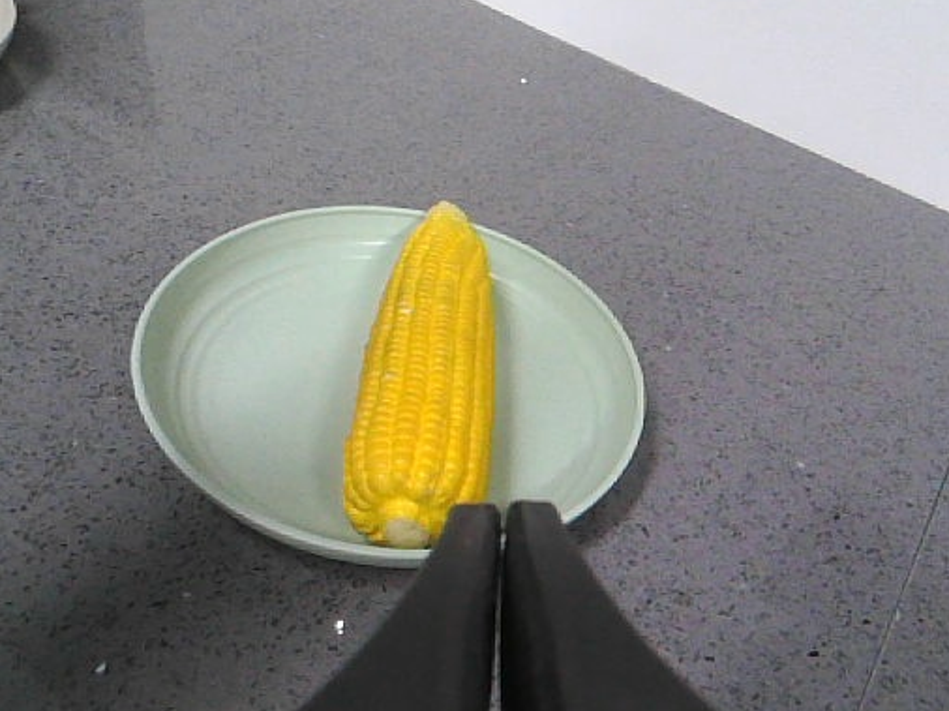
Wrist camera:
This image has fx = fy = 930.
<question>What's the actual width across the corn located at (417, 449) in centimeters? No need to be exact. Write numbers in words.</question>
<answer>five centimetres</answer>
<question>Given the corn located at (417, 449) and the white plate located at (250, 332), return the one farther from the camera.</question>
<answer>the white plate</answer>
